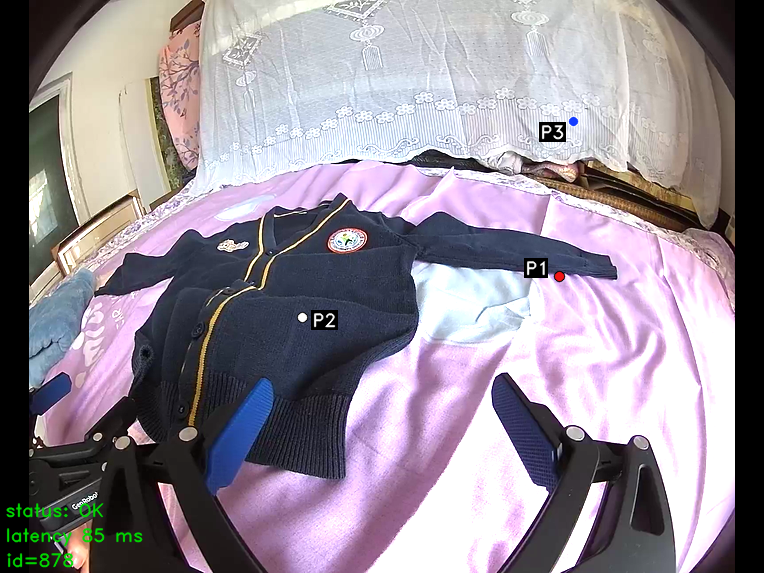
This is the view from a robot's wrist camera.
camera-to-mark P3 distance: 43 cm
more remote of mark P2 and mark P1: Mark P1
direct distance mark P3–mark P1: 49 cm
